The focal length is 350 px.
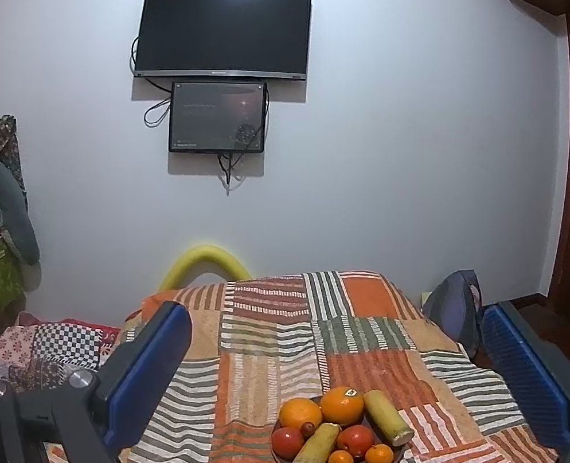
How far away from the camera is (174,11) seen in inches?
47.51

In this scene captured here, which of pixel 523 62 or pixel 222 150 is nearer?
pixel 222 150

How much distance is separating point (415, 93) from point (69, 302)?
1981 millimetres

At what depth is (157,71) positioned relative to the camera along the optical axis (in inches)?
49.64

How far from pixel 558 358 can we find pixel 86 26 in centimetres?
178.3

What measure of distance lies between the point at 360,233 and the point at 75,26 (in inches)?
66.43

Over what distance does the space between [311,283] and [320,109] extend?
0.868m

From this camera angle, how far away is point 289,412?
474 millimetres

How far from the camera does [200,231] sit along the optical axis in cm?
151.9

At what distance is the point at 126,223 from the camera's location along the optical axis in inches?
57.45

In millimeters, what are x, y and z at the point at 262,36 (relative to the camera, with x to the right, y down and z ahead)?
(-114, -790, 1287)

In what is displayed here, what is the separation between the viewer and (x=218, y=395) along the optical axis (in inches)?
22.48

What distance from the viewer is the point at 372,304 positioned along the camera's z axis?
841 mm

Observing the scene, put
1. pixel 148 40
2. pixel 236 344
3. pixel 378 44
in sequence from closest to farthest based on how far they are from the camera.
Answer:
pixel 236 344 → pixel 148 40 → pixel 378 44

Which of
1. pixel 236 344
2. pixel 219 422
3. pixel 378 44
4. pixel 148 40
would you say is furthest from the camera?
pixel 378 44

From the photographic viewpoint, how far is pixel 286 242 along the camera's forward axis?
5.208 ft

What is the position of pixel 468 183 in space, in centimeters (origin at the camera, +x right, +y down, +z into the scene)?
(95.6, -24.7, 166.1)

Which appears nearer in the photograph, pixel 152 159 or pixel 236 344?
pixel 236 344

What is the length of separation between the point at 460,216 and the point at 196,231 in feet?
4.352

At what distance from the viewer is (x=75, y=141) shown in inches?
52.56

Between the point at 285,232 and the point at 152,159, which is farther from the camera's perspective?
the point at 285,232

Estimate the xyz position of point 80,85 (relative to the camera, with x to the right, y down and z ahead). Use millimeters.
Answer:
(-936, -612, 1279)

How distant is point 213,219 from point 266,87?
23.94 inches
